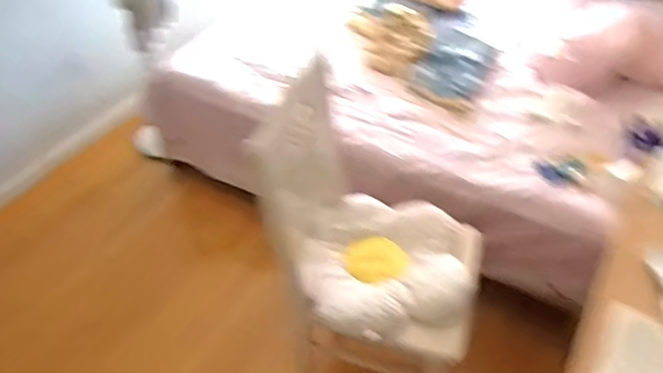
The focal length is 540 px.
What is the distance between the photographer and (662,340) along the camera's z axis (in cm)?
85.0

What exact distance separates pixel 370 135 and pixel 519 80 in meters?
0.54

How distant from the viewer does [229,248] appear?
1.96 m

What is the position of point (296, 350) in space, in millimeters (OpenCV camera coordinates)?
(-104, 484, 1589)

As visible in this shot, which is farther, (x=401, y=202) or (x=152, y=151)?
(x=152, y=151)

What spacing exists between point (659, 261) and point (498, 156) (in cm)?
64.1

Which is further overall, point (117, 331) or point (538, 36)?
point (538, 36)

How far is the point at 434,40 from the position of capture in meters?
2.06

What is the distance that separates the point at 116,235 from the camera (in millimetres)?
1973

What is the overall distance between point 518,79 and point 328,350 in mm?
1073

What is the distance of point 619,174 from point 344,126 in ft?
2.57

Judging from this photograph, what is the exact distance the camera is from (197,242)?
199.3 centimetres

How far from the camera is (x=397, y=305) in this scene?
4.200 ft

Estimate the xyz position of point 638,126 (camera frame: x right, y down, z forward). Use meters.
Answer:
(0.878, -0.170, 1.605)

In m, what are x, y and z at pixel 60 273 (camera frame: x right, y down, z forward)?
(-0.942, 0.303, 1.839)

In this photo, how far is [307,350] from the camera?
5.154 ft

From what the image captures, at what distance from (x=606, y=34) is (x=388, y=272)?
1102 millimetres

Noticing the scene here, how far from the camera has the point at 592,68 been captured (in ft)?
5.82

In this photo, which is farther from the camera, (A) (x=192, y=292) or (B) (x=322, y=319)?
(A) (x=192, y=292)

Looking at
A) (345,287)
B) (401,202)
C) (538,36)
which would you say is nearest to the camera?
(345,287)

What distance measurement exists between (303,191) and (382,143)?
1.245ft

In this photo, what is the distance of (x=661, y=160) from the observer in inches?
48.45

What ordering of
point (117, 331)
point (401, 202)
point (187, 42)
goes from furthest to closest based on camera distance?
point (187, 42), point (117, 331), point (401, 202)
